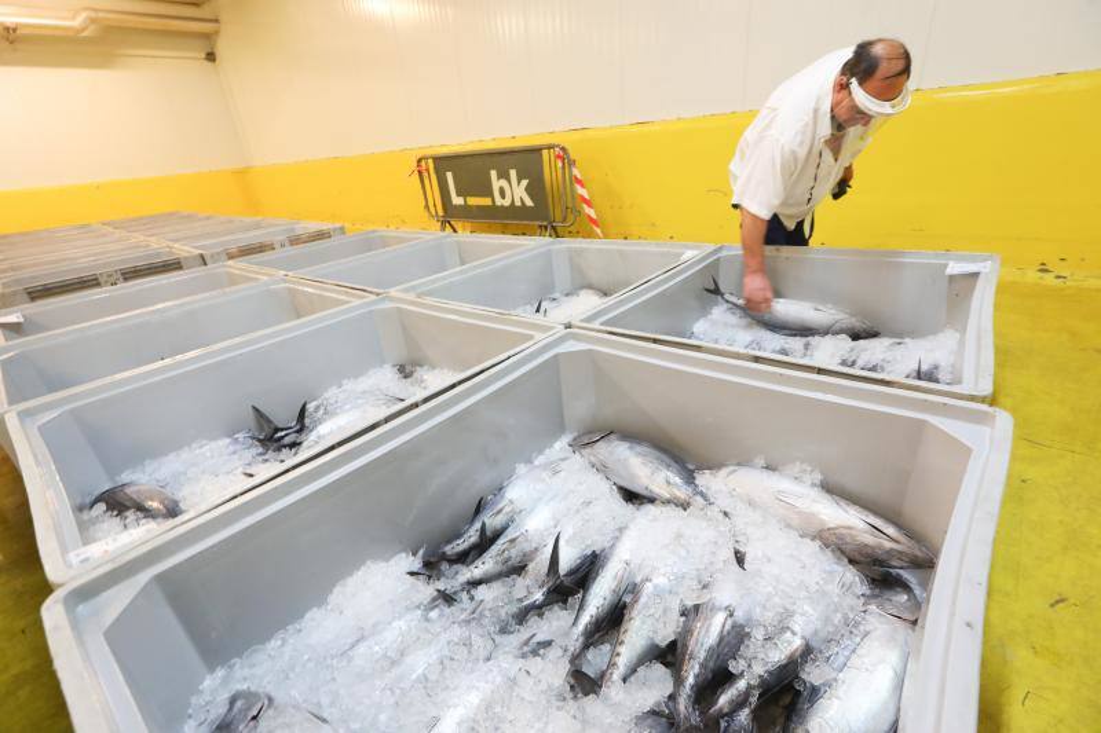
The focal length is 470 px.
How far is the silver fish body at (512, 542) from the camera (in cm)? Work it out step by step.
Edge pixels: (476, 585), (560, 501)
Real size ≈ 28.4 cm
Apparent size = sqrt((560 - 476)^2 + (585 - 501)^2) = 119 px
Distance from the camera = focal length * real size / apparent size = 470 * 28.4 / 119 = 112.2 cm
